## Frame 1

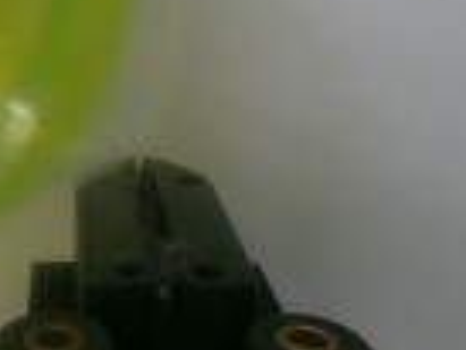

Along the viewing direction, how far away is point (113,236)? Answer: around 8.7 cm
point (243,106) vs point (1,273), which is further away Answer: point (243,106)
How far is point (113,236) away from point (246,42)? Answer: around 6.9 cm
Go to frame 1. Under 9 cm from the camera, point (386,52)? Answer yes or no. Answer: no
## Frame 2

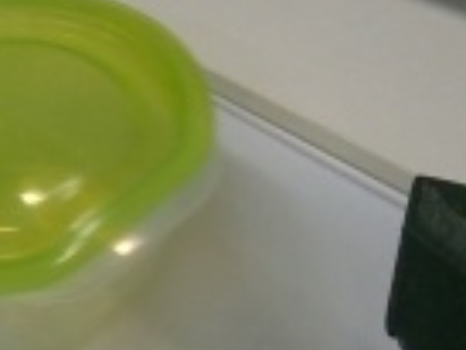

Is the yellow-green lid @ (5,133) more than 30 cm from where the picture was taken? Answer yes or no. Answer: no
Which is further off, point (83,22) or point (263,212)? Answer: point (263,212)
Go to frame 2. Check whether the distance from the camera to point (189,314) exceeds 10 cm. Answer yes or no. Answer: yes
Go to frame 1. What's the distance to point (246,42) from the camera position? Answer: around 14.5 cm
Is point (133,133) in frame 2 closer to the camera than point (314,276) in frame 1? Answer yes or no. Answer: no
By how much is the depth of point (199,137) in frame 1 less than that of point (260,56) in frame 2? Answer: 13.2 cm
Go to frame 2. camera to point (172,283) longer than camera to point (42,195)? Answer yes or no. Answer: yes
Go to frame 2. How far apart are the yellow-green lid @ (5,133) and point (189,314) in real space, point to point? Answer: around 7.4 cm
